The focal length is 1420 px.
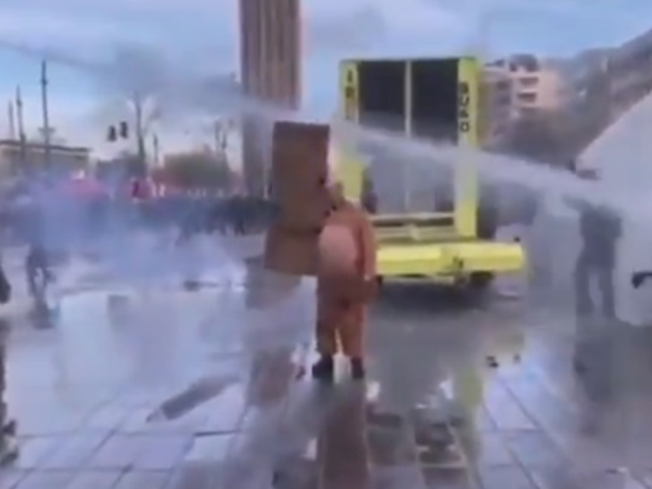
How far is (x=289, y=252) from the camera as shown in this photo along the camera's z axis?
35.8 feet

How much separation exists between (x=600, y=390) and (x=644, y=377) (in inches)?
28.1

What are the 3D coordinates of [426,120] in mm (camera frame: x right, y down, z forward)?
(1300, -1606, 18464)

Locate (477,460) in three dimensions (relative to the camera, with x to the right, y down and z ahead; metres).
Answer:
(0.85, 1.21, 7.98)

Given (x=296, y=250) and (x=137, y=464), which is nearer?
(x=137, y=464)

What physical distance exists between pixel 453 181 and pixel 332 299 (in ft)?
25.3

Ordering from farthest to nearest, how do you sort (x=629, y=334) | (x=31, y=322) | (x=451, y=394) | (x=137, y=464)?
(x=31, y=322) → (x=629, y=334) → (x=451, y=394) → (x=137, y=464)

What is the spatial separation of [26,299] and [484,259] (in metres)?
7.24

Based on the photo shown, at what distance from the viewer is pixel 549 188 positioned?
16.5m

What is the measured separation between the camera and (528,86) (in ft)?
71.9

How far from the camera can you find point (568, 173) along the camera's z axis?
16.3 metres

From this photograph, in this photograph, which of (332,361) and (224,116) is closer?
(332,361)

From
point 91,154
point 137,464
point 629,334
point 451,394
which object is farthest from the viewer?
point 91,154

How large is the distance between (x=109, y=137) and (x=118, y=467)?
20.4 m

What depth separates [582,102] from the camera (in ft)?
67.4

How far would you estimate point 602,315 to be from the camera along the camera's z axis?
16066mm

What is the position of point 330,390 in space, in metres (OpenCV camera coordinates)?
(0.04, 1.08, 10.57)

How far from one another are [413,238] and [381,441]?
9326mm

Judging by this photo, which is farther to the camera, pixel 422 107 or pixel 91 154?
pixel 91 154

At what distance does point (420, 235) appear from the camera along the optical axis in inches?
709

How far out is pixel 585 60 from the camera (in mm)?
20898

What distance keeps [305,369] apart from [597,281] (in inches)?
217

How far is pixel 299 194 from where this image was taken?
1076 centimetres
